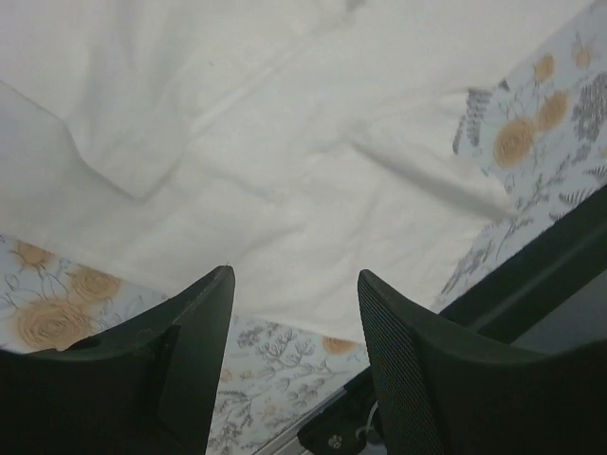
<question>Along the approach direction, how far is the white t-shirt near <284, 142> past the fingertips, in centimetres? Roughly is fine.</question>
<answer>around 11 cm</answer>
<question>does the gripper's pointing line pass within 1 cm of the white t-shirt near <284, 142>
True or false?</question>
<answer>false</answer>
